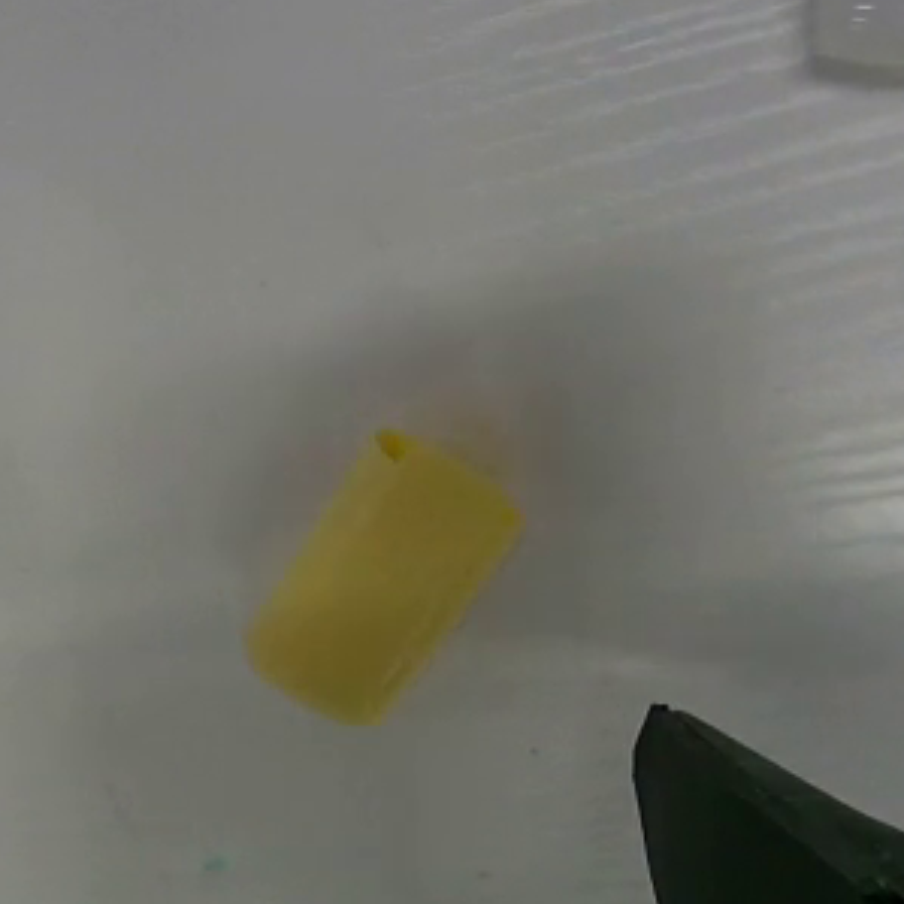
How far back from the lens is the yellow eraser at (415, 527), in inches?
Answer:
The range from the camera to the yellow eraser at (415, 527) is 6.5 inches.
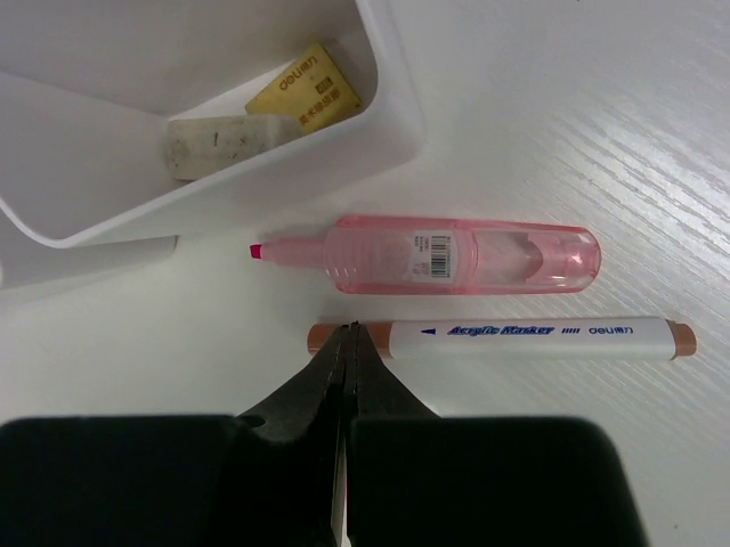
How far back from the lens is the yellow eraser at (310, 91), in inches?
Answer:
The range from the camera to the yellow eraser at (310, 91) is 5.5 inches.
